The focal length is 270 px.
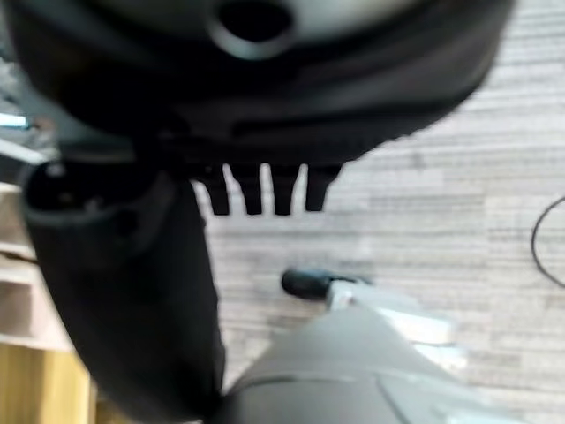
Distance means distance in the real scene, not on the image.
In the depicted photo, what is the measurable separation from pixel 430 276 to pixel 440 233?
83 mm

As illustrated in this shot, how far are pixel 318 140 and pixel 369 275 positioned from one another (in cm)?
50.2

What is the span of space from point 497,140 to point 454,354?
0.427 m

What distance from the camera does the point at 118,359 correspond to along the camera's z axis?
2.42 inches

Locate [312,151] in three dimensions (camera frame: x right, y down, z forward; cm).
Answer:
(0.7, -1.5, 6.0)

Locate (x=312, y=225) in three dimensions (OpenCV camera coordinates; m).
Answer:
(0.064, 0.013, 0.547)

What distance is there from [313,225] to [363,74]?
50.4 cm

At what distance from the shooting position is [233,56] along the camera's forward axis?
4.2 cm

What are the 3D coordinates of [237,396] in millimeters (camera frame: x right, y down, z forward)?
(-17, 66, 98)

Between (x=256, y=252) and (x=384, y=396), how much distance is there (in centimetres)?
48.3

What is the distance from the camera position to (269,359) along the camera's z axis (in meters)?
0.121

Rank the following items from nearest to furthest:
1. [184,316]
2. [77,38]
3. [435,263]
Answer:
[77,38]
[184,316]
[435,263]

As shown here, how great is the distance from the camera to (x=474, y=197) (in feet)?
1.597

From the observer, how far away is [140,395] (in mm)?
70

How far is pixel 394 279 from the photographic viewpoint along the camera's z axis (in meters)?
0.504

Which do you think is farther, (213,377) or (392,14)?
(213,377)

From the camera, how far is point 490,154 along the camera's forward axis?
1.595 feet

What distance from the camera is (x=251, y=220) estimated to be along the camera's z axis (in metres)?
0.578

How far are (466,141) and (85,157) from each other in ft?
1.973

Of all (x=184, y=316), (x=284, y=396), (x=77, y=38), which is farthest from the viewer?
(x=284, y=396)

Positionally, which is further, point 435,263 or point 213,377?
point 435,263

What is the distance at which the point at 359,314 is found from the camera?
0.631 feet

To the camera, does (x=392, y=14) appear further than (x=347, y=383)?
No
